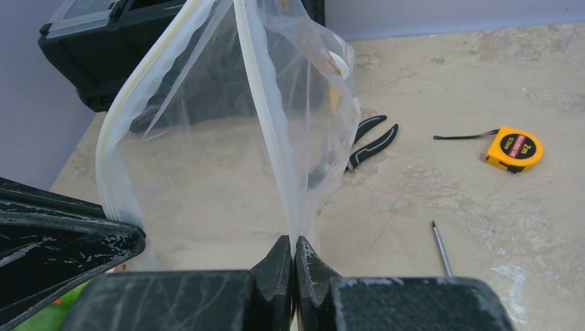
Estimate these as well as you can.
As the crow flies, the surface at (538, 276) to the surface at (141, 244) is 0.394 m.
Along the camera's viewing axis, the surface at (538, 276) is 0.324 m out.
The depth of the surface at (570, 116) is 0.407 m.
